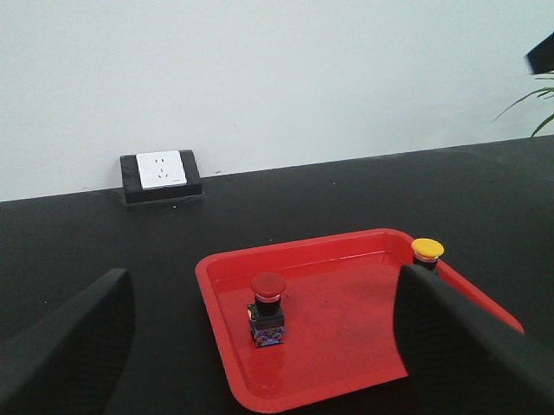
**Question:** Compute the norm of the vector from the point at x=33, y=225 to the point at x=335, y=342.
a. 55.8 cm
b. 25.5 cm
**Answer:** a. 55.8 cm

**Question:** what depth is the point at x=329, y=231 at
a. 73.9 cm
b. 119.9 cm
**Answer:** a. 73.9 cm

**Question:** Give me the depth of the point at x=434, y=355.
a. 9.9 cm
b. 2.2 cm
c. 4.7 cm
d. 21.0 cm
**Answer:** a. 9.9 cm

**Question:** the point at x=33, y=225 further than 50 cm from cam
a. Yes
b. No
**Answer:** a. Yes

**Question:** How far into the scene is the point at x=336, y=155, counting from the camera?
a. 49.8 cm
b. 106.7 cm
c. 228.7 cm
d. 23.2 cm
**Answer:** b. 106.7 cm

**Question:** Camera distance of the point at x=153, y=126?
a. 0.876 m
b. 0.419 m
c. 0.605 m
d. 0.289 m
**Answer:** a. 0.876 m

